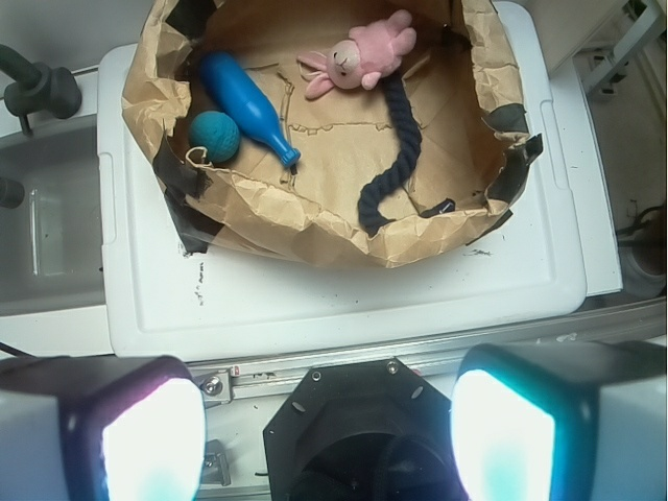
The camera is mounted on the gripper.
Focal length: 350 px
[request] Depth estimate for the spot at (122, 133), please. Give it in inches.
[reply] 12.4
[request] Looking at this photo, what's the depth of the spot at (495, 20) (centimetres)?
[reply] 20.3
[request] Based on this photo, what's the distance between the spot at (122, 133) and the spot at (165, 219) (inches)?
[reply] 3.7
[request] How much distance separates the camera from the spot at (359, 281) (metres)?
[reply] 0.301
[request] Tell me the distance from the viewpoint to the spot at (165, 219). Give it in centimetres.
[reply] 30.9
